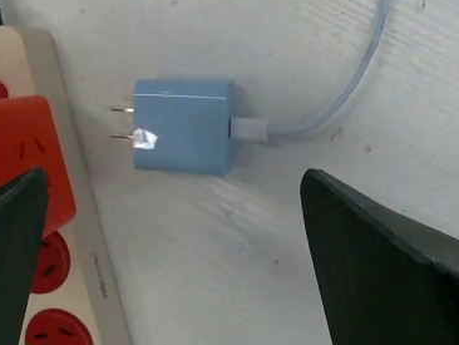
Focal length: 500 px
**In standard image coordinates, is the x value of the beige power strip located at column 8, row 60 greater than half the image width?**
No

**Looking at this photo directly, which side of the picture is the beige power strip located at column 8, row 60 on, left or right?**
Left

